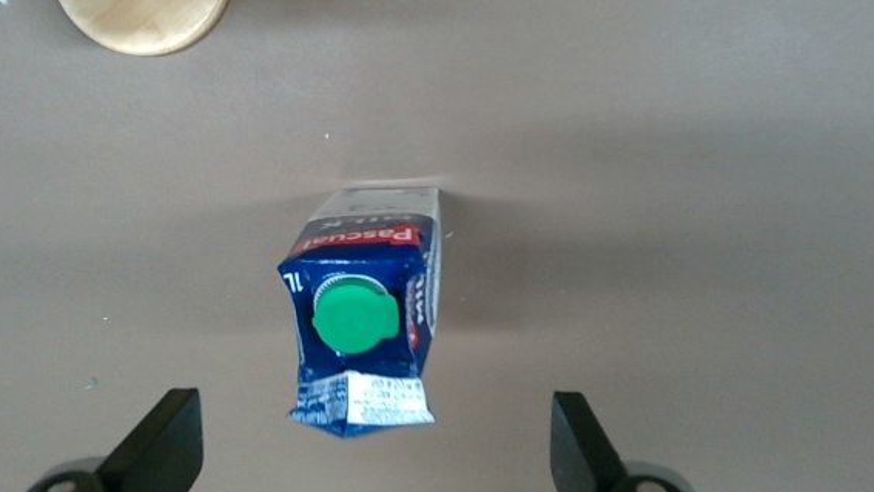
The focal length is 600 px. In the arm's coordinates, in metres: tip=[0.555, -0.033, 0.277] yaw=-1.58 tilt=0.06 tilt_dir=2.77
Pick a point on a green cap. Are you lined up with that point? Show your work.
Green cap: at (355, 313)
Spot straight below the gripper: (393, 318)
Offset right in the picture ≈ -0.016 m
Offset up in the picture ≈ 0.003 m
Picture right, in the arm's axes = (cos(yaw), sin(yaw)) = (cos(-1.58), sin(-1.58)) = (-0.009, -1.000)
Picture up, in the arm's axes = (-sin(yaw), cos(yaw)) = (1.000, -0.009)
Move = offset right × picture right + offset up × picture up = -0.016 × (-0.009, -1.000) + 0.003 × (1.000, -0.009) = (0.003, 0.016) m
Target = tip + move = (0.555, -0.033) + (0.003, 0.016) = (0.558, -0.017) m
Length of the move = √(0.003² + 0.016²) = 0.016 m
Lined up (within 0.02 m)? 0.016 < 0.02, so yes
